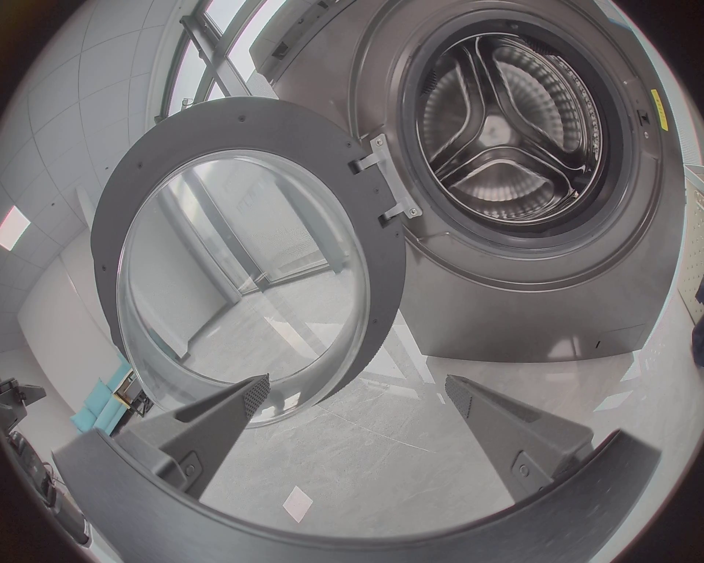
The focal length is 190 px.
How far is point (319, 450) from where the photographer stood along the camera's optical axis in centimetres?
42.1

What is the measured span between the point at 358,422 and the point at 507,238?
21.55 inches

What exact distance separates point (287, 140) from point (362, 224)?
0.441 feet

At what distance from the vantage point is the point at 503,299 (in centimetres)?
27.6

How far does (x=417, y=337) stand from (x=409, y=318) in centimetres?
7.5

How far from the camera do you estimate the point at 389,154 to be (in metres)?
0.228

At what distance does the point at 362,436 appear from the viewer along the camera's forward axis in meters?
0.412

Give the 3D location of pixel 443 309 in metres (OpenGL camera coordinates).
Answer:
(0.185, -0.056, -0.361)

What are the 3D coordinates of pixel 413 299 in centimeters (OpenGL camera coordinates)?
(12.9, -3.8, -38.8)

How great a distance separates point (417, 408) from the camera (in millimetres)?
411

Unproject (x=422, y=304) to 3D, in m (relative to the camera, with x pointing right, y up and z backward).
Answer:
(0.147, -0.048, -0.384)

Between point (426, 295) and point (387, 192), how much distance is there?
215 mm

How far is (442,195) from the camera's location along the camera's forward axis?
0.243 m

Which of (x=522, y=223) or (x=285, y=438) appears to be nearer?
(x=522, y=223)

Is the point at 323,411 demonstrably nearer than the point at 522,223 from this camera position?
No

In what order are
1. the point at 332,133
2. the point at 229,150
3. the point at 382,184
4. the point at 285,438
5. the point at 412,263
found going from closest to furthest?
the point at 229,150, the point at 332,133, the point at 382,184, the point at 412,263, the point at 285,438

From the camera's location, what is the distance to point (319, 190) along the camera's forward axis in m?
0.212

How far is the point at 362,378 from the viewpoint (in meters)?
0.584

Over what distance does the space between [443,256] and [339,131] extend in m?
0.235

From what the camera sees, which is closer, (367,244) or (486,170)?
(367,244)

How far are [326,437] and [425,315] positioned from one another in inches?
17.52

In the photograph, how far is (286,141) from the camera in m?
0.175

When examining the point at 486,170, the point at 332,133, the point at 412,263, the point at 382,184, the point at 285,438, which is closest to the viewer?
the point at 332,133
